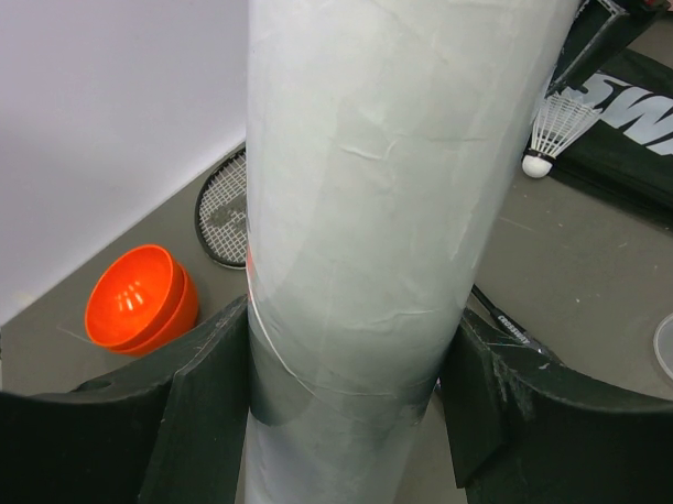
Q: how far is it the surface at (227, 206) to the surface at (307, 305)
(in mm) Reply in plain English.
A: distance from the surface at (227, 206) to the surface at (307, 305) is roughly 520 mm
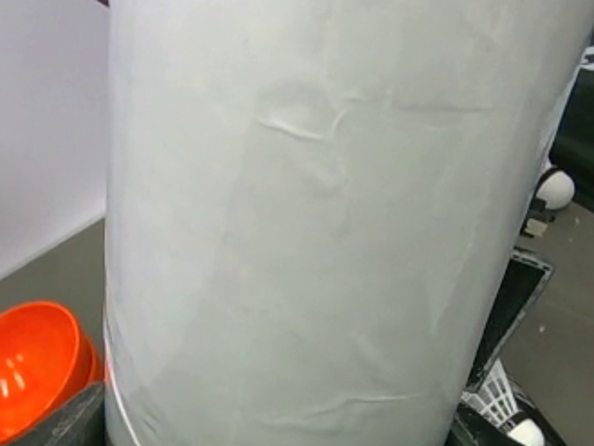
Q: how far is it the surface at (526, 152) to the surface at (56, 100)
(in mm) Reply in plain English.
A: distance from the surface at (526, 152) to the surface at (56, 100) is roughly 646 mm
